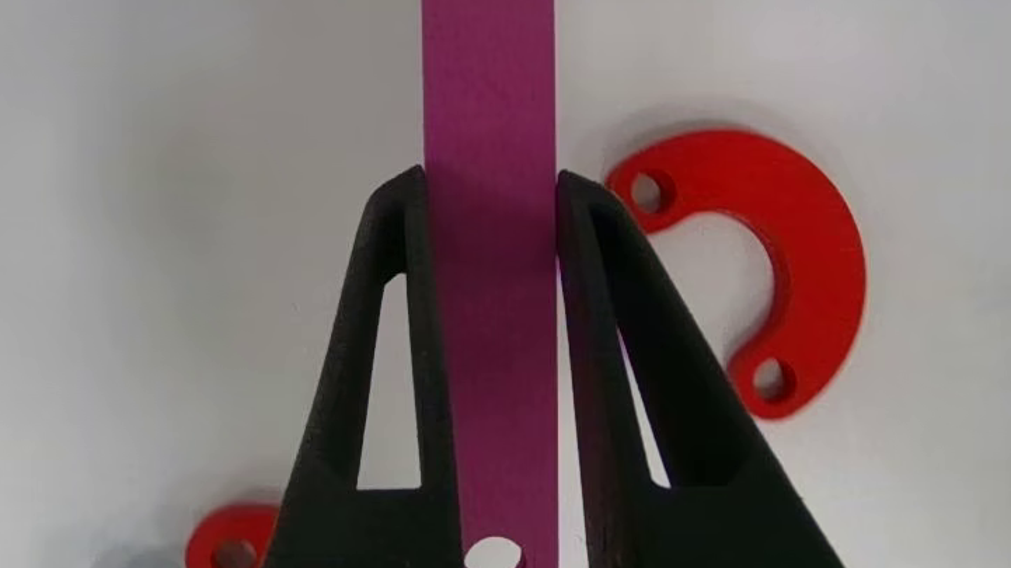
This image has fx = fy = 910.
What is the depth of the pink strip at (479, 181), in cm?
12.4
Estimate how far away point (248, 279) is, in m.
0.198
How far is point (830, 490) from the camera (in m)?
0.209
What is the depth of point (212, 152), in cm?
19.8
